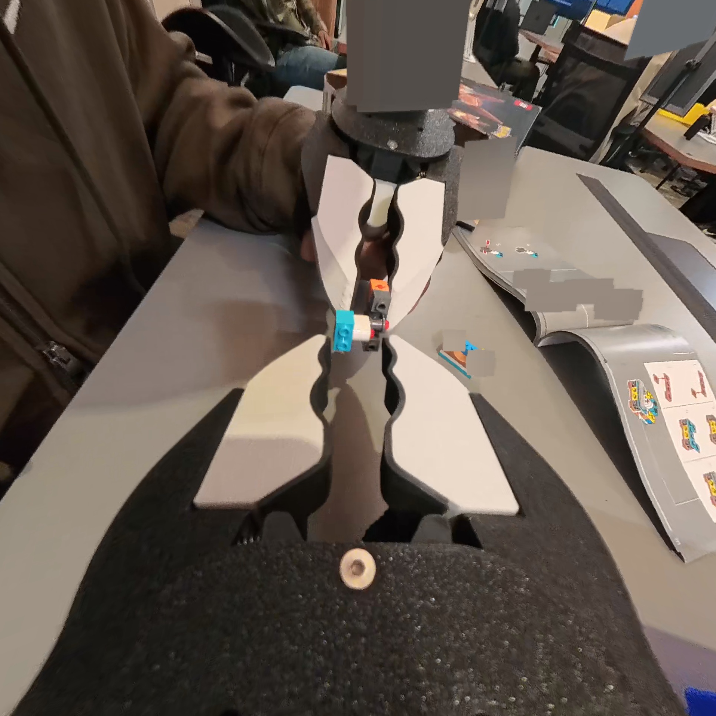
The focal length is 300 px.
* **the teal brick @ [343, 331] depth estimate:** 13.1 centimeters
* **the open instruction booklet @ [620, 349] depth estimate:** 23.8 centimeters
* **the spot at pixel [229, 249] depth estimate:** 27.2 centimeters
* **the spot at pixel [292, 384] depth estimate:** 9.7 centimeters
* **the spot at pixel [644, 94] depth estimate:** 146.5 centimeters
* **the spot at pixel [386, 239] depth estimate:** 20.4 centimeters
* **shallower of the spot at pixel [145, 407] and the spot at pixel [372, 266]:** The spot at pixel [145, 407]
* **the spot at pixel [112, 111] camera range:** 18.9 centimeters
